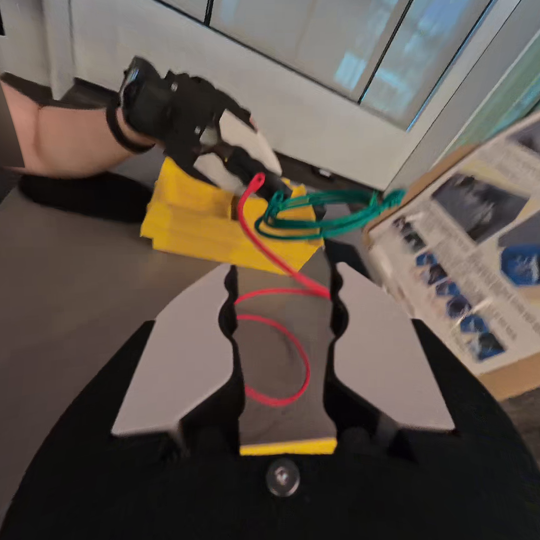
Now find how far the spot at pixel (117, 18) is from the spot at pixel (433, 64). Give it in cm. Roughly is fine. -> around 282 cm
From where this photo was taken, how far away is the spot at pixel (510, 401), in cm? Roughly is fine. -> around 168 cm
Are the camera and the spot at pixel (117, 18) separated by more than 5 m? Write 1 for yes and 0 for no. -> 0
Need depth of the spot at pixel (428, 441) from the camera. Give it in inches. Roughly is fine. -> around 2 in
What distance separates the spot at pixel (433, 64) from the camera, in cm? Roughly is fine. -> around 278 cm
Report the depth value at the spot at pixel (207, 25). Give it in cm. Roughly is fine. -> around 241 cm
